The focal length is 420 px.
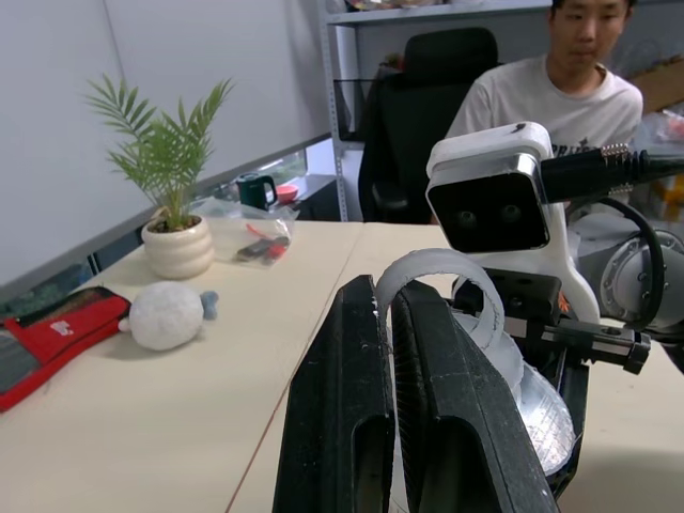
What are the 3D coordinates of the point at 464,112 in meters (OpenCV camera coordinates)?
(0.320, -0.377, 1.088)

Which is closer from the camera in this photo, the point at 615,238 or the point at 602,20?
the point at 615,238

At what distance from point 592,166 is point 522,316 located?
0.074 m

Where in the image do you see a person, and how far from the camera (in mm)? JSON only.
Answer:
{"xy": [555, 84], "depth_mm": 1018}

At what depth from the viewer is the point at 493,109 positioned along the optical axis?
1051 millimetres

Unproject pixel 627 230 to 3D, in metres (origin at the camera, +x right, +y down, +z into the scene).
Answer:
(0.163, -0.016, 0.236)

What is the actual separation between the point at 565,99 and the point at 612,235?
945 mm

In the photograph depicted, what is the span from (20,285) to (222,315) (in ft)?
1.375

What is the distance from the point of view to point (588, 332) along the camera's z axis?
185 mm

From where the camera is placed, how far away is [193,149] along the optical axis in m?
0.584

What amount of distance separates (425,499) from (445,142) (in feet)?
0.454

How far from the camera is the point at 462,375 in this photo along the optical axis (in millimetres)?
66

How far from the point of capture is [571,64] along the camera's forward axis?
0.964m

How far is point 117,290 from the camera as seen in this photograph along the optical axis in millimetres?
588

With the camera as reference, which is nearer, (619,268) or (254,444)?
(619,268)

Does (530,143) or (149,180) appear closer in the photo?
(530,143)

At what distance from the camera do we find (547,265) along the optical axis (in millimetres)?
188

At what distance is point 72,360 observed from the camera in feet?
1.500
